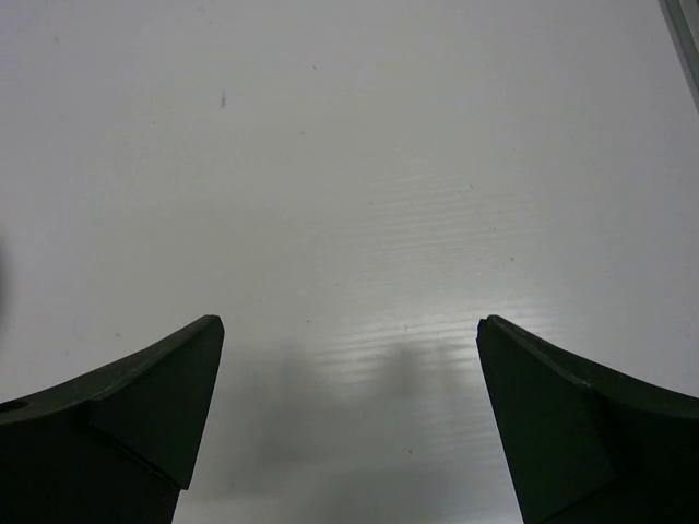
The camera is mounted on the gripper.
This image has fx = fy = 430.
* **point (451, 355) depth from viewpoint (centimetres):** 22
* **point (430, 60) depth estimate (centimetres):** 26
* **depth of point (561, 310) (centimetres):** 22
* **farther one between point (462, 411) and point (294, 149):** point (294, 149)
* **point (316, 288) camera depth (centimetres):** 23
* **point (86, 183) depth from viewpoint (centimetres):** 26
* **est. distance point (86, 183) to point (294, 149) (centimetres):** 13
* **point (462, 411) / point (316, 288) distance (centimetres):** 10
